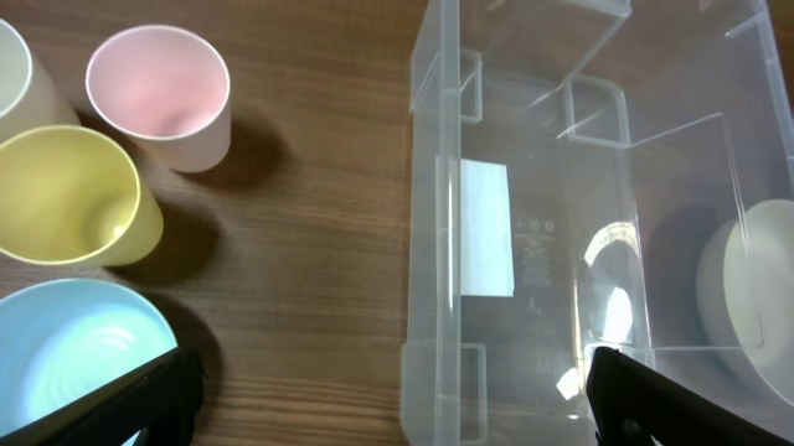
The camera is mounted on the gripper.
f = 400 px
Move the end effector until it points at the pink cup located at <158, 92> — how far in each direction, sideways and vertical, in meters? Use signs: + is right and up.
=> -0.171, 0.031
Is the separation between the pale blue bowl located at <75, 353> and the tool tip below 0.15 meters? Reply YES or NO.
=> NO
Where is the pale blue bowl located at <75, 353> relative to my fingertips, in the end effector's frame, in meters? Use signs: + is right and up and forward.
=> -0.212, -0.120, 0.127
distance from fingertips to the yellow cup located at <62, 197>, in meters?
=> 0.272
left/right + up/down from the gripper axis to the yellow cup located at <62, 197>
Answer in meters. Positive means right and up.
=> -0.214, -0.025
